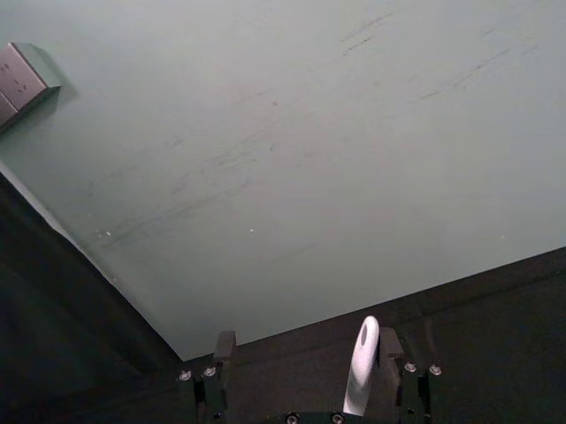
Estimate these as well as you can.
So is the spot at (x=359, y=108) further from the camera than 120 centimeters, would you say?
no
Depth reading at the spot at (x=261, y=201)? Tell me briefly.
Looks like 72.6 centimeters.
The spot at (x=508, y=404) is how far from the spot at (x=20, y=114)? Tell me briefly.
They're about 87.8 centimeters apart.
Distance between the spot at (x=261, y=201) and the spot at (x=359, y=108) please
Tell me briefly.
Around 26.7 centimeters.
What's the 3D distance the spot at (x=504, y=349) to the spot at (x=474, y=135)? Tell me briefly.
I'd say 42.2 centimeters.
